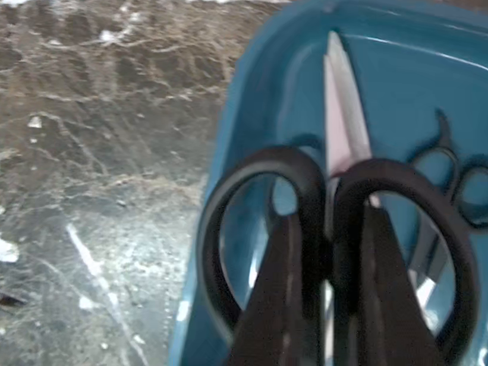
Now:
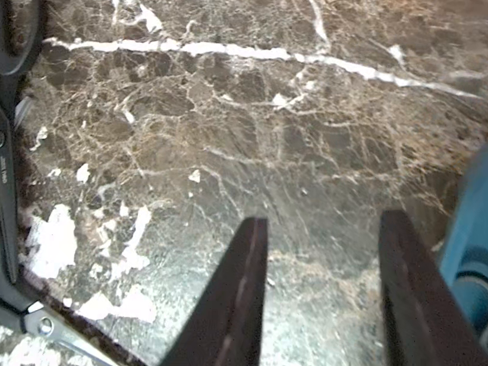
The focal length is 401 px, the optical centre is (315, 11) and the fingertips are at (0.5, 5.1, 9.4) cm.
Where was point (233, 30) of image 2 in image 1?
out of view
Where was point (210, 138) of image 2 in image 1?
[44, 84]
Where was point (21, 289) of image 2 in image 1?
out of view
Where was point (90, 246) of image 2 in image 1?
out of view
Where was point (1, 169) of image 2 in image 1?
out of view
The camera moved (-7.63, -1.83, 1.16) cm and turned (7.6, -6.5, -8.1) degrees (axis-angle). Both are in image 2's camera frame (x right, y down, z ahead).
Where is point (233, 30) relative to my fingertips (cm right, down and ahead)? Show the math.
Same point in image 1: out of view, so can't triangulate
Depth by eye ≈ 24.3 cm
Right of the camera = (x - centre x) × depth / focal length = (233 - 315) × 24.3 / 401 = -5.0 cm
Down from the camera = (y - centre y) × depth / focal length = (30 - 11) × 24.3 / 401 = 1.2 cm
From the fingertips = (right, down, depth) - fingertips = (-5.0, 1.2, 24.3) - (0.5, 5.1, 9.4) = (-5.5, -3.9, 14.9) cm
Would the fingertips close on that exact spot? no
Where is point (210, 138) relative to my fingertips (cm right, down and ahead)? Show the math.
Same point in image 1: (44, 84)
Lens distortion: small
With the camera's turn undone = (44, 84) rotated by (-7.6, 6.5, 8.1) degrees = (89, 99)
Disparity in x = 89 - 210 = -121 px
Pixels from centre = 89 - 315 = -226 px
Depth = (focal length × move right - pixels from centre × move ahead) / disparity = (401 × (-7.63) - (-226) × 1.16) / (-121) = (-3059.63 - (-262.16)) / (-121) = -2797.47 / (-121) = 23.1 cm
Right of the camera ≈ -6.0 cm
Down from the camera ≈ 6.8 cm
From the fingertips = (right, down, depth) - fingertips = (-6.0, 6.8, 23.1) - (0.5, 5.1, 9.4) = (-6.5, 1.7, 13.7) cm
Would the fingertips close on that exact spot? no
